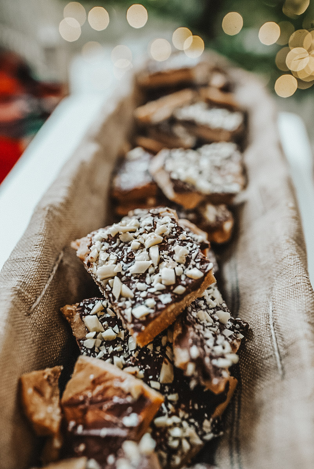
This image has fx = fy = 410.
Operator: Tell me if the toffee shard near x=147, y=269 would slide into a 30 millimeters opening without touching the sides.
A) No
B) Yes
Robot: A
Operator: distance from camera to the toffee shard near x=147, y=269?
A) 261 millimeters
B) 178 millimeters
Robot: B
